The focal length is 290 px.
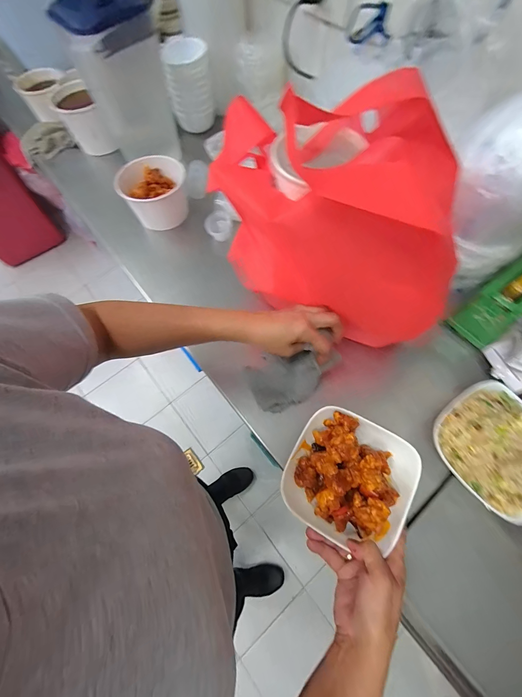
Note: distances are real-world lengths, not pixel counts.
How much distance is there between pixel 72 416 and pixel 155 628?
151mm

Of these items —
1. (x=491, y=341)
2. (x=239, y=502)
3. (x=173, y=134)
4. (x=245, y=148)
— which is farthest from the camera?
(x=239, y=502)

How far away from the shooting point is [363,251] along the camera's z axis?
31.5 cm

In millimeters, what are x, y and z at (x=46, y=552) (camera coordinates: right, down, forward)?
(-122, 116, 164)

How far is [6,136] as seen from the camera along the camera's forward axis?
1.257 m

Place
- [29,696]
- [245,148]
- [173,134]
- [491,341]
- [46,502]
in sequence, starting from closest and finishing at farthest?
[29,696] → [46,502] → [245,148] → [491,341] → [173,134]

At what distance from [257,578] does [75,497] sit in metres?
1.181

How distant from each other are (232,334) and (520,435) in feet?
1.262

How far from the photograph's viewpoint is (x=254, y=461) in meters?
1.249

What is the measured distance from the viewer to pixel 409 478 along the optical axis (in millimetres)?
357

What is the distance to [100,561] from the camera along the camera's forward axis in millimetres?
181

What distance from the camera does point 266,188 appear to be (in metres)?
0.332

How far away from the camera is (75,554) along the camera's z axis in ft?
0.570

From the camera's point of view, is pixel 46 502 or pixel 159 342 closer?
pixel 46 502

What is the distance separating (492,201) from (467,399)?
26.8 centimetres

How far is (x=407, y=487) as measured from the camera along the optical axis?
1.167 feet

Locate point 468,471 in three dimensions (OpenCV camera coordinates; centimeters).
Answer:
(27.2, 16.2, 37.7)

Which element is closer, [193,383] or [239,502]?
[239,502]

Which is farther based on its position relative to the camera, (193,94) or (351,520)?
(193,94)

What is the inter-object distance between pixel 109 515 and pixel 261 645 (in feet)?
3.993

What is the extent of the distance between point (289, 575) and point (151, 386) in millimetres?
995

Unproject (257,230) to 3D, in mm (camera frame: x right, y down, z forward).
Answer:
(-4, -146, 355)

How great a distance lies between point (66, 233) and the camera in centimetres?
189.1
